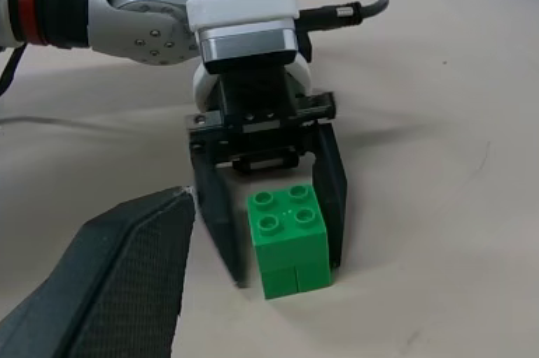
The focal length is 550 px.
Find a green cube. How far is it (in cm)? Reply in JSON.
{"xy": [289, 234], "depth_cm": 23.7}
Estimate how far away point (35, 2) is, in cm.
29.4
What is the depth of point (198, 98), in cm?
30.1
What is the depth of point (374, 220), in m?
0.304
